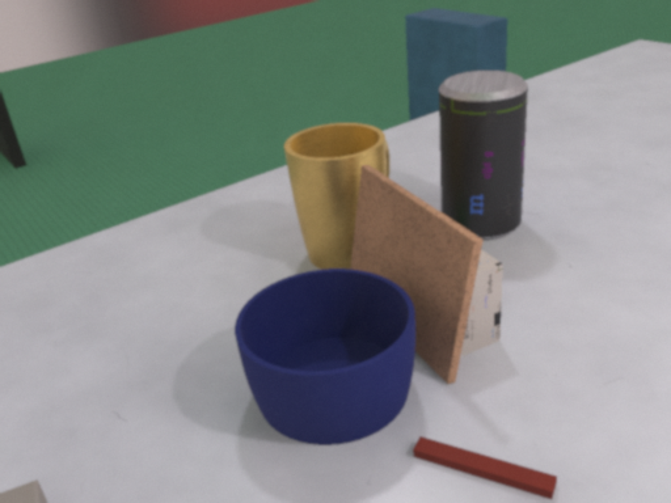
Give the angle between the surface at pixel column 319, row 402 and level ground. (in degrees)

87 degrees.

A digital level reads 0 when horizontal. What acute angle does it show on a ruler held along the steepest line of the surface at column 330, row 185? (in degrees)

88 degrees.

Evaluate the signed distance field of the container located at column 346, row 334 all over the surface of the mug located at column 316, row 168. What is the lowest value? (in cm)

7.7 cm.

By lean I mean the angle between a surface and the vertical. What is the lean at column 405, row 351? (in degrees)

1 degree.

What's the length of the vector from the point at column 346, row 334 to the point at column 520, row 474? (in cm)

14.9 cm.

